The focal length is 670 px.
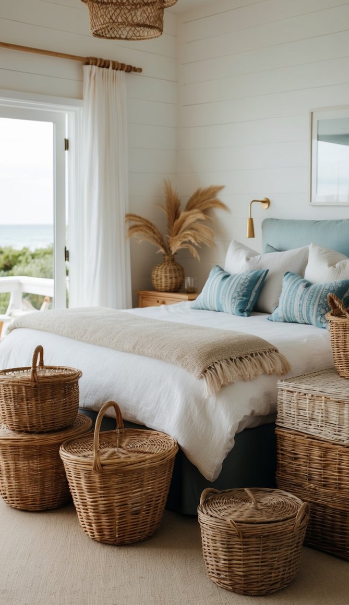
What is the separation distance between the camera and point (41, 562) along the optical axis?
2463 mm

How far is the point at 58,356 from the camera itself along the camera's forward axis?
134 inches

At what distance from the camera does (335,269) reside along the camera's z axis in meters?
3.61

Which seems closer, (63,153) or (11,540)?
(11,540)

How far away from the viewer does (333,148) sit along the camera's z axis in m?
4.28

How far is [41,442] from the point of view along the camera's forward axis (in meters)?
2.83

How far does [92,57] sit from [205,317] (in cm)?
220

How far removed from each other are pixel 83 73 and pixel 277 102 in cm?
139

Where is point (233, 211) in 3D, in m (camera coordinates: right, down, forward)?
(0.45, -0.68, 5.00)

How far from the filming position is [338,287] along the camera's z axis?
11.2 ft

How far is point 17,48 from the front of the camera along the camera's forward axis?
4320 mm

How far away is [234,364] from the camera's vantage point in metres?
2.75

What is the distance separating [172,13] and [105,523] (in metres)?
4.11

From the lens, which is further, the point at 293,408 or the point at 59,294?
the point at 59,294

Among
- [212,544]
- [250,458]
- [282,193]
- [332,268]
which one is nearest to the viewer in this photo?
[212,544]

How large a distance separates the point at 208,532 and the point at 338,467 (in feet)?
1.85

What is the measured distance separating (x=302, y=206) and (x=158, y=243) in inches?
45.3

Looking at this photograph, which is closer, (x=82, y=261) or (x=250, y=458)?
(x=250, y=458)

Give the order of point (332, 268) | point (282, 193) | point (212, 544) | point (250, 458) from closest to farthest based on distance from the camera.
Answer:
point (212, 544), point (250, 458), point (332, 268), point (282, 193)

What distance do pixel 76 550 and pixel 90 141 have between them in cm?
305

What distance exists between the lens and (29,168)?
4670 millimetres

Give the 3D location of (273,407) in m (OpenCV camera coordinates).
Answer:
(0.42, 0.45, 2.85)

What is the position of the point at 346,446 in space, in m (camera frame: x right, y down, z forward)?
(0.64, 0.53, 2.49)
